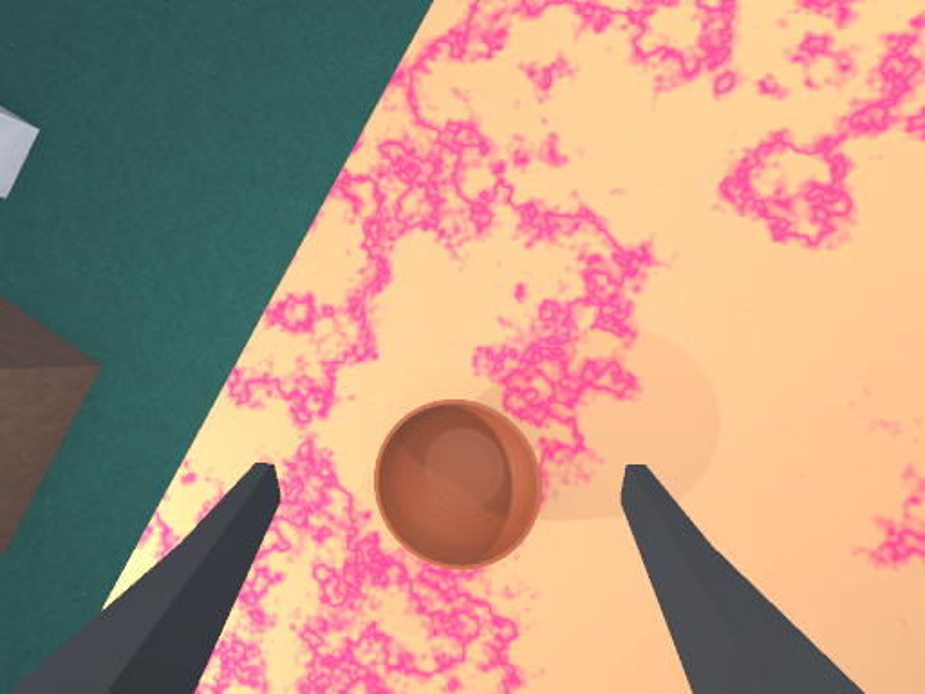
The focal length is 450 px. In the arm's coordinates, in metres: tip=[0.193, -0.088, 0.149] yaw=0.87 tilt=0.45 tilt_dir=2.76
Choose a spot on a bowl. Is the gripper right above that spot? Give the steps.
Bowl: at (457, 485)
Where the gripper would land: (500, 398)
Error right in the image ≈ -0.031 m
Error up in the image ≈ -0.064 m
Image right, in the arm's axes = (cos(yaw), sin(yaw)) = (cos(0.87), sin(0.87)) = (0.645, 0.764)
Image up, in the arm's axes = (-sin(yaw), cos(yaw)) = (-0.764, 0.645)
Move = error right × image right + error up × image up = -0.031 × (0.645, 0.764) + (-0.064) × (-0.764, 0.645) = (0.029, -0.065) m
New position = tip + move = (0.193, -0.088) + (0.029, -0.065) = (0.222, -0.153) m
Length of the move = √(0.029² + (-0.065)²) = 0.071 m
Lined up (within 0.02 m)? 0.071 ≥ 0.02, so no
